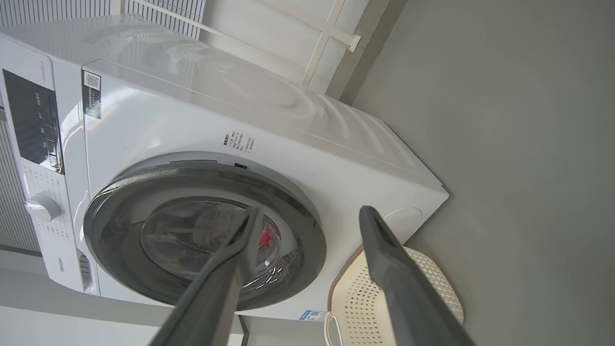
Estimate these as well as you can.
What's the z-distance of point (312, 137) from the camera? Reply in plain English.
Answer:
It's 18.0 inches away.
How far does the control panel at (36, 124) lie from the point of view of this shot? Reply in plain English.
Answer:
It's roughly 13.8 inches from the lens.
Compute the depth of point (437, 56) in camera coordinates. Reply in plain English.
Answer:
Somewhere near 29.9 inches.
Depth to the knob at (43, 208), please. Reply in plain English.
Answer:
About 16.1 inches from the camera.
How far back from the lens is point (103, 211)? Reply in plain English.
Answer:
Its depth is about 15.5 inches.
